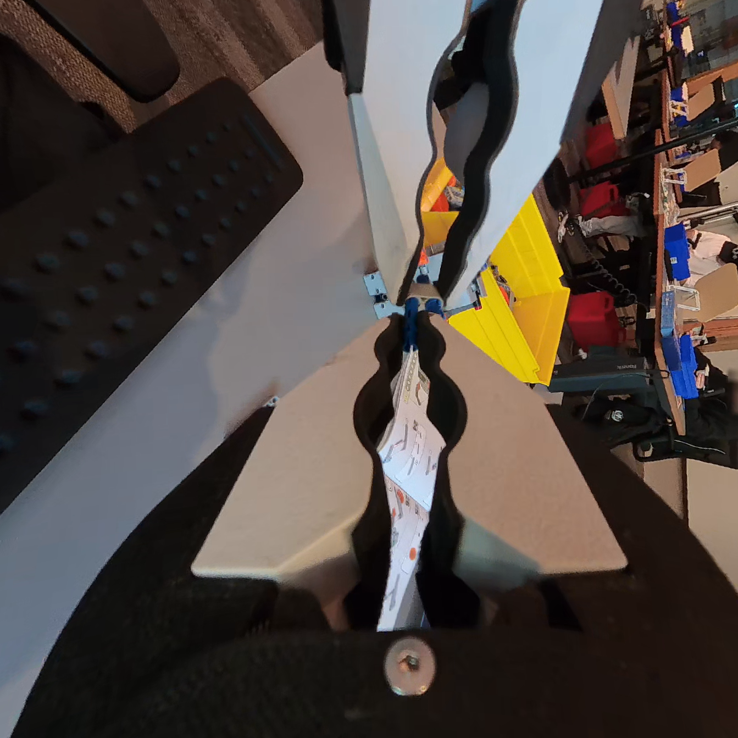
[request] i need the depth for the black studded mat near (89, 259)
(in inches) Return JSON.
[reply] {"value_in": 10.9}
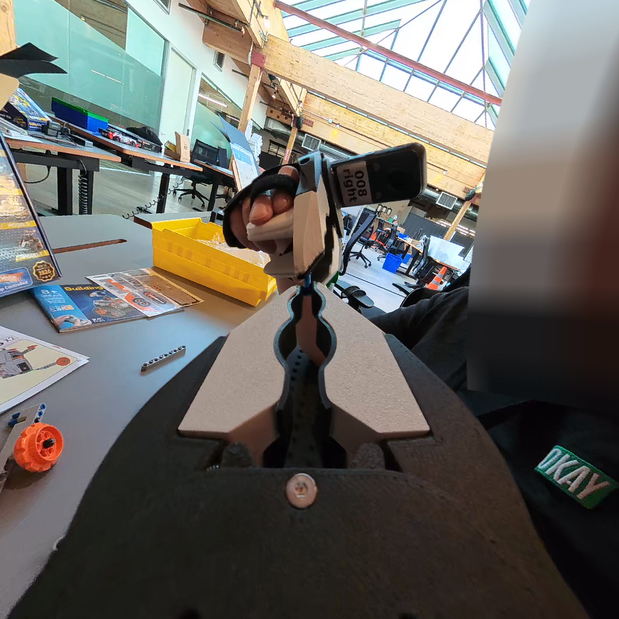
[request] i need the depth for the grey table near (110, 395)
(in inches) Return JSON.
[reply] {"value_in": 12.0}
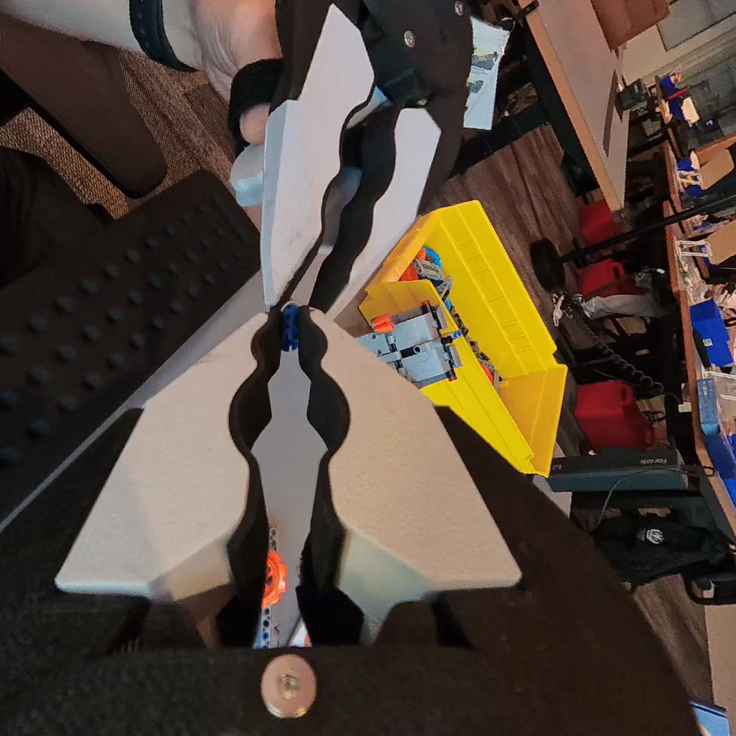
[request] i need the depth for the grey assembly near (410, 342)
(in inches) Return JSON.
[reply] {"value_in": 17.3}
